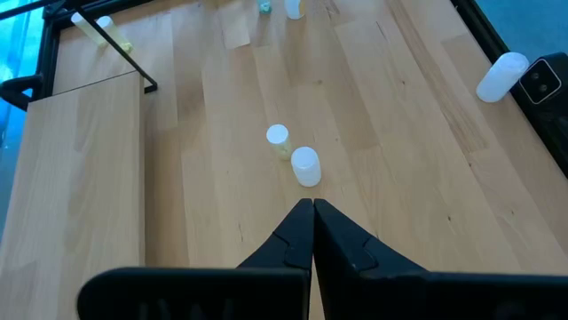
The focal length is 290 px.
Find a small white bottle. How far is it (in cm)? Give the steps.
Pixel: (508, 70)
Endpoints: (490, 67), (512, 86)
Size in the image = sqrt((512 - 490)^2 + (86 - 67)^2) = 29 px
Actual size: about 3.4 cm
Depth = focal length * actual size / size in the image = 290 * 3.4 / 29 = 34.0 cm
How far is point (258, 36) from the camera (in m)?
0.497
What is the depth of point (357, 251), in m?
0.065
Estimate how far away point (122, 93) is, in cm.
43.8
